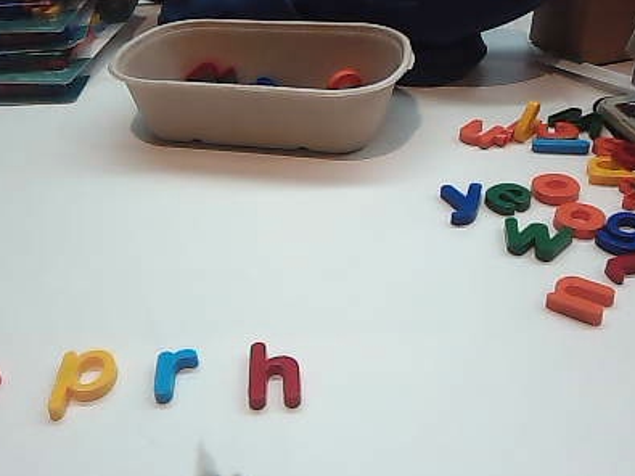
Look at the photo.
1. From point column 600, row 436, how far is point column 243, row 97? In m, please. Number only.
0.261
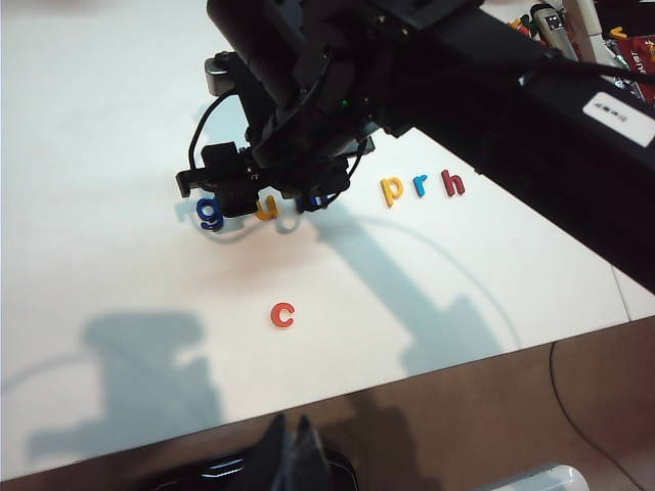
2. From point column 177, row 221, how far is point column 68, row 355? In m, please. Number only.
0.147
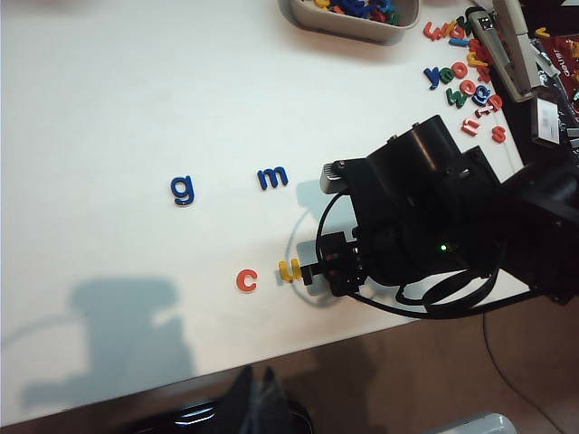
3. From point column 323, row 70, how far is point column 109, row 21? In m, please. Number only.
0.267
